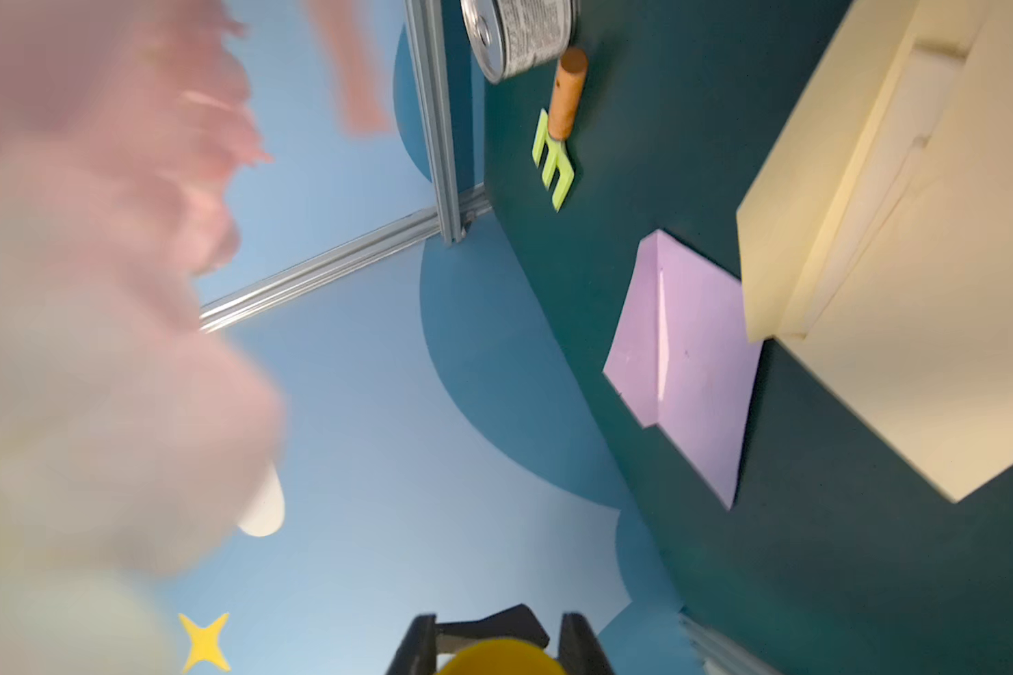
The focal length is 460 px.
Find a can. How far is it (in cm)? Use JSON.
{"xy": [517, 32], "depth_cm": 33.4}
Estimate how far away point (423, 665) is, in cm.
8.9
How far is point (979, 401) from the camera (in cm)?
18.4
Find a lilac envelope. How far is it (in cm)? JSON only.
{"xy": [682, 360], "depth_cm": 38.1}
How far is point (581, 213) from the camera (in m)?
0.454
